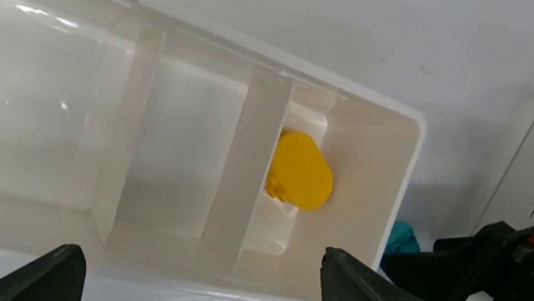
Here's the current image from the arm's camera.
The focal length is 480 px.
Swiping the yellow lego near (298,167) toward the gripper: right or left, from the camera's view?
left
From the camera's point of view, which way should the gripper move to get away from the yellow lego near (298,167), right or left?
left
